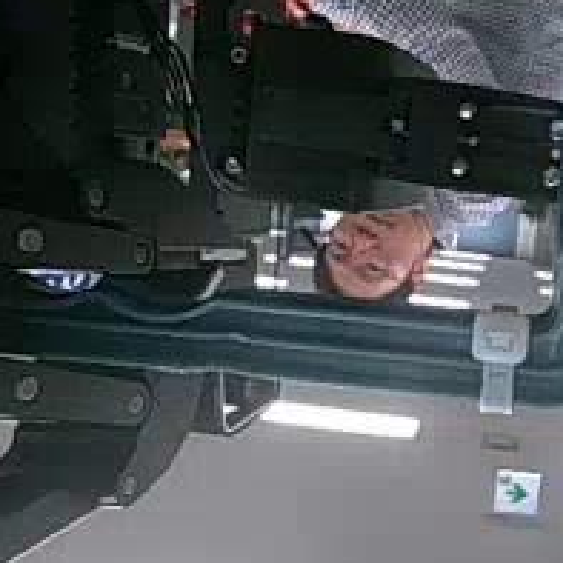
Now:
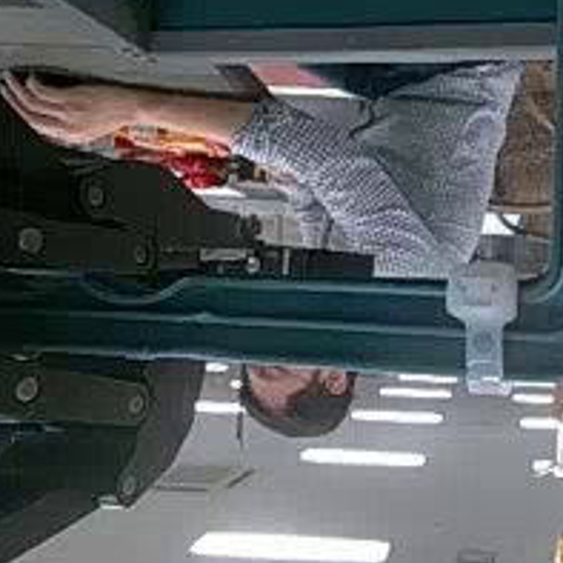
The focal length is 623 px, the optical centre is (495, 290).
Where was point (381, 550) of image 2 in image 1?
[412, 426]
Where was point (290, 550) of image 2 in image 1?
[325, 420]
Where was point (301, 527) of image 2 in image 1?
[336, 400]
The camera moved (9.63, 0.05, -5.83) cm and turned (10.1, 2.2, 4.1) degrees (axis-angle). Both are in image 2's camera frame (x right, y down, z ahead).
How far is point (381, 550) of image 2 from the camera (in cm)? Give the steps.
Match in image 1: (412, 426)
Lens distortion: small
Corrected for the turn = (412, 426) rotated by (-10.1, -2.2, -4.1) degrees = (397, 555)
Parallax in x = 397 - 381 = 16 px
Pixels from centre = 397 - 495 = -98 px
Depth = (focal length · move right - pixels from centre · move ahead) / parallax = (623 · 9.63 - (-98) · (-5.83)) / 16 = (5999.49 - 571.34) / 16 = 5428.15 / 16 = 339.3 cm
